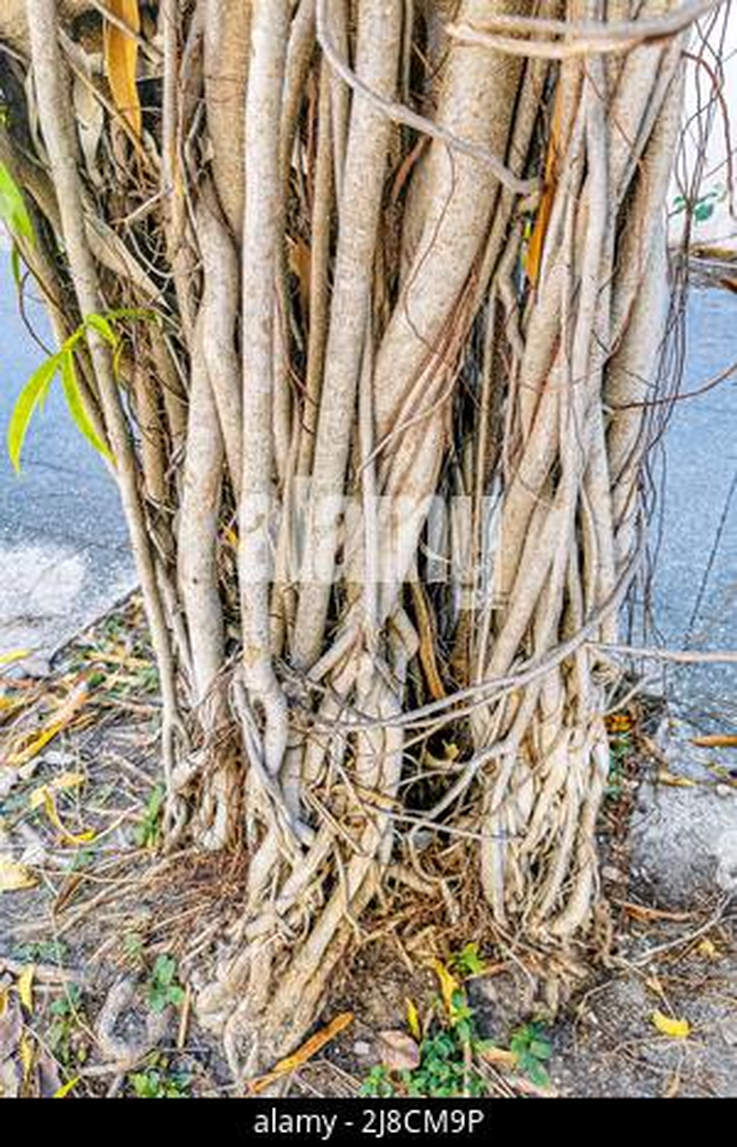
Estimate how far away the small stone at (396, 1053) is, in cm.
114.5
